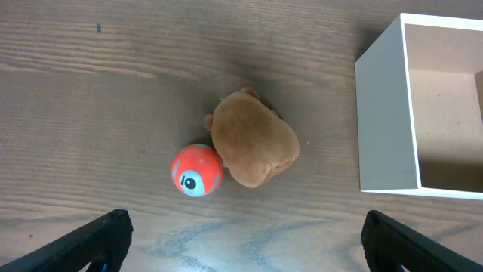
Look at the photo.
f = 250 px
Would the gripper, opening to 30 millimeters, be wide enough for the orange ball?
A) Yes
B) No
B
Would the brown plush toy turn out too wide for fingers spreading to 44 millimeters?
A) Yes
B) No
A
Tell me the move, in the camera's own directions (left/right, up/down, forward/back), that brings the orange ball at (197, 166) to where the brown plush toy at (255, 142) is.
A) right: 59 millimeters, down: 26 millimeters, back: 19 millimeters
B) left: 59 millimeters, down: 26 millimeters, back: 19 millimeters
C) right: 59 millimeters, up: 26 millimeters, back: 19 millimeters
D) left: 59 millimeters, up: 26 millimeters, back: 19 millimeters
C
